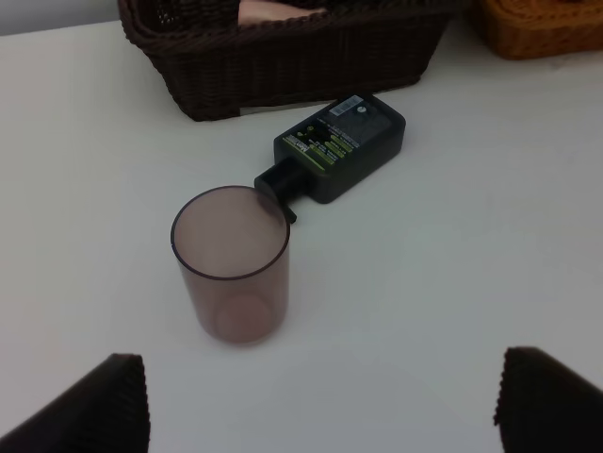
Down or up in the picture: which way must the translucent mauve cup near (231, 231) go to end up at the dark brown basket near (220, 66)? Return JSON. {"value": "up"}
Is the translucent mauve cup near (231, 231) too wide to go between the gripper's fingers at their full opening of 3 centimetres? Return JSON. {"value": true}
